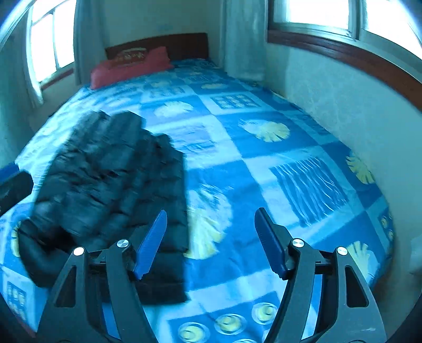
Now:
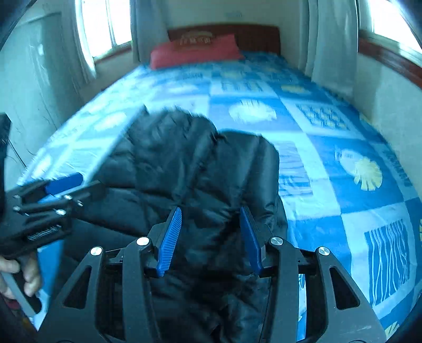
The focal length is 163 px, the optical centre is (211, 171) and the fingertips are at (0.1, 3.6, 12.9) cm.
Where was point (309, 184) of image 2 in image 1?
[214, 145]
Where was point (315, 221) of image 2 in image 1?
[219, 166]
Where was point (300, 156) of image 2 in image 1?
[206, 130]
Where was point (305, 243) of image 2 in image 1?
[212, 180]
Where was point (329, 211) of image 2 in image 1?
[231, 158]
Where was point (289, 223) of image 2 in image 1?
[196, 169]
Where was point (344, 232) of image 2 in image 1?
[247, 169]
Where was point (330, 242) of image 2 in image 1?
[235, 177]
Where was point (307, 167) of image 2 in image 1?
[212, 135]
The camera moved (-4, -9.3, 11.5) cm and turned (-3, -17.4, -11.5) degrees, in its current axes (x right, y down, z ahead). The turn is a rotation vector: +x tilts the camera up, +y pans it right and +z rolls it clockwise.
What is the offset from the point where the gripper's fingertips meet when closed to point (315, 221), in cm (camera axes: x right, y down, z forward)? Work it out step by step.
Match in image 1: (219, 166)
Lens distortion: too large to triangulate
Depth ≈ 20.8 cm
Right of the camera ≈ 16.2 cm
Down from the camera ≈ 7.7 cm
Offset = (right, down, depth) − fingertips = (16.2, 7.7, 20.8) − (0.1, 3.6, 12.9) = (16.1, 4.1, 7.9) cm
If I closed now, would that point be between the fingertips? no
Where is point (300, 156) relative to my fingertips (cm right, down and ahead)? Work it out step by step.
Match in image 1: (206, 130)
Lens distortion: too large to triangulate
Depth ≈ 30.4 cm
Right of the camera ≈ 18.5 cm
Down from the camera ≈ -3.3 cm
Offset = (right, down, depth) − fingertips = (18.5, -3.3, 30.4) − (0.1, 3.6, 12.9) = (18.4, -6.9, 17.5) cm
If I closed now, would that point be between the fingertips? no
